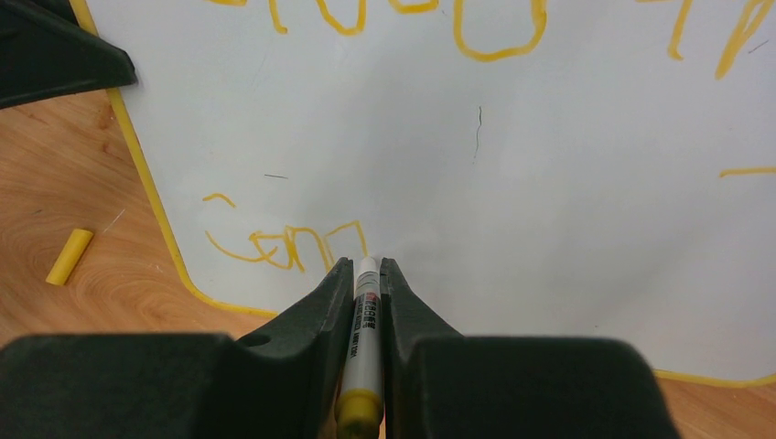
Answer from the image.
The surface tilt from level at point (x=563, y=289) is 55°.
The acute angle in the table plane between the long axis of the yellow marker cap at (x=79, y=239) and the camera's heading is 24°.
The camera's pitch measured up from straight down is 17°.
